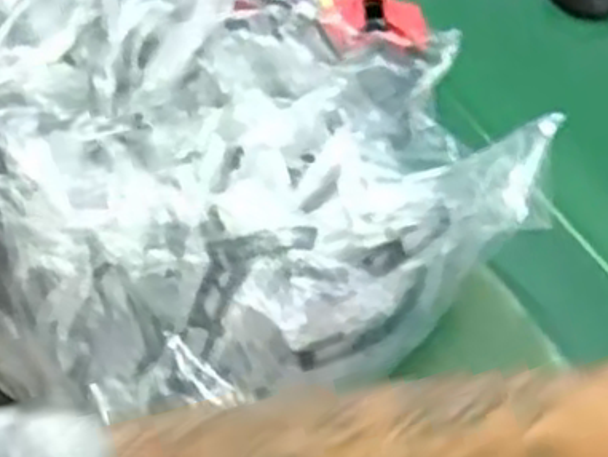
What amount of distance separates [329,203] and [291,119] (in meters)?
0.075

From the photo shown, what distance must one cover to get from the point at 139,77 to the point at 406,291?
6.40 inches

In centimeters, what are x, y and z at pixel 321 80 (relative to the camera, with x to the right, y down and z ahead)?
(0.8, -6.4, 48.2)

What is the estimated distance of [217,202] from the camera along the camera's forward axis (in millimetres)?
436

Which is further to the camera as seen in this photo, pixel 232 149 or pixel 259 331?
pixel 232 149

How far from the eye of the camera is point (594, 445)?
0.297m

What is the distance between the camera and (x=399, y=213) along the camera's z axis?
1.400 feet

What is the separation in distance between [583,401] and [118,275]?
0.190 metres

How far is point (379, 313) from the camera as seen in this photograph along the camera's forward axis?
43.3 centimetres

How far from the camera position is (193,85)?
54.1 cm

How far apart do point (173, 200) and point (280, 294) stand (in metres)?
0.074

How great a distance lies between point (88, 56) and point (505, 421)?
28.5cm

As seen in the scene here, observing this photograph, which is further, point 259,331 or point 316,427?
point 259,331

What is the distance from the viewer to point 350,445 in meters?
0.317

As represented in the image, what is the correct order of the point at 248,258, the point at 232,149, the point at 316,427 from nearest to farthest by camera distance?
1. the point at 316,427
2. the point at 248,258
3. the point at 232,149

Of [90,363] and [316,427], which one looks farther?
[90,363]

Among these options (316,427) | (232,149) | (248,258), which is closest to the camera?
(316,427)

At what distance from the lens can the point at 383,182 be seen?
42.3 centimetres

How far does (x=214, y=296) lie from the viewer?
1.366ft

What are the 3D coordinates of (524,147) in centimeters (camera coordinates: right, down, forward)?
(9.8, -3.6, 47.3)

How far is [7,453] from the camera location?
1.029 feet

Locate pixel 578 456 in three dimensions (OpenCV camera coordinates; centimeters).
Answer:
(7.9, 6.6, 29.8)

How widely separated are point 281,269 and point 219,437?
4.04 inches
